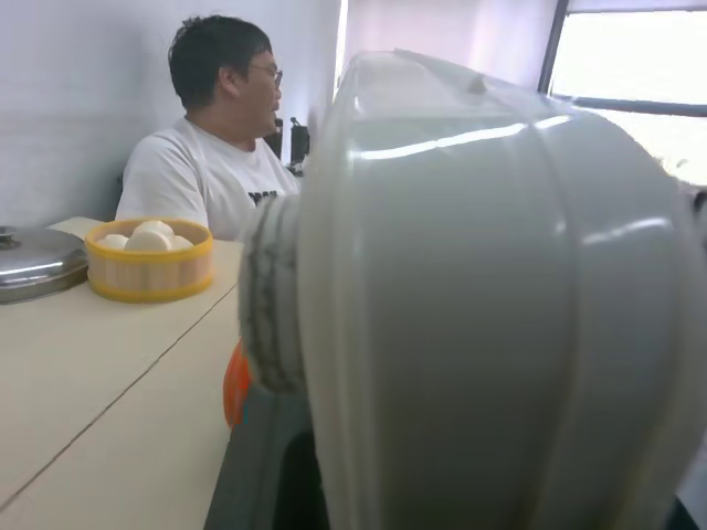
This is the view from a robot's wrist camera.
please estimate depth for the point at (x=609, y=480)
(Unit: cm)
5.1 centimeters.

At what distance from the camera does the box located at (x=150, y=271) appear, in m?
0.519 meters.

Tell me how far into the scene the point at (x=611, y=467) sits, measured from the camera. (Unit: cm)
5.0 centimeters.

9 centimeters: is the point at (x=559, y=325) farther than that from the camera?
Nope.

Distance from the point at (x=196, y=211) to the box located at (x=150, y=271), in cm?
33.6 centimeters.

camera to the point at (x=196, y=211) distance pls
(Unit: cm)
83.0 centimeters.

